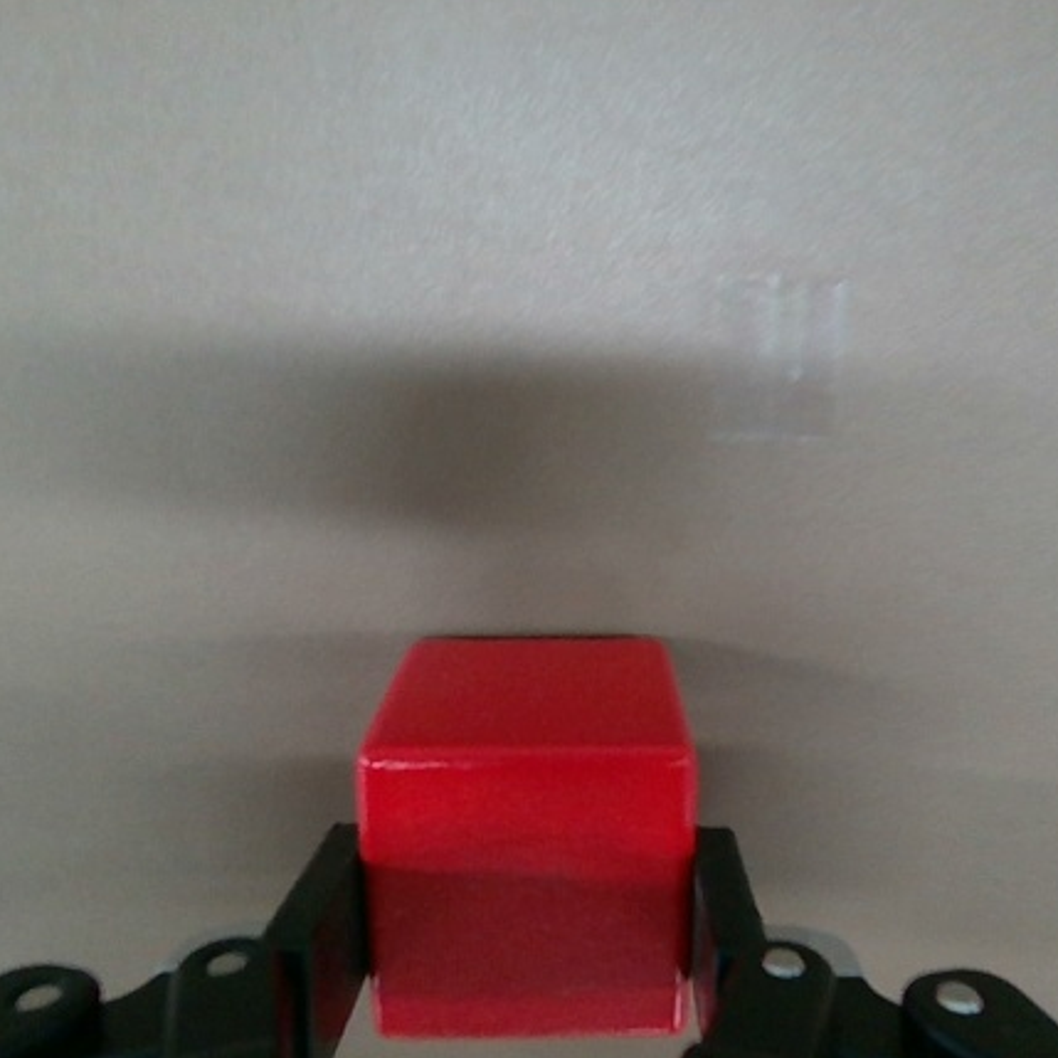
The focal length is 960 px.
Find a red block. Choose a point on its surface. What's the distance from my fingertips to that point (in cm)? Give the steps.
Where the fingertips would meet: pixel (529, 877), depth ≈ 16.4 cm
Red block: pixel (526, 778), depth ≈ 14.3 cm
Ahead = object depth − fingertip depth = 14.3 − 16.4 = -2.1 cm
Right of the fingertips ≈ 0.1 cm
Down from the fingertips ≈ -2.3 cm
Total distance = √(ahead² + right² + down²) = √((-2.1)² + 0.1² + (-2.3)²) = 3.1 cm
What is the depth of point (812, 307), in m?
0.17
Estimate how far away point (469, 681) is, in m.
0.17
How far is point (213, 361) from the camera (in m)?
0.17
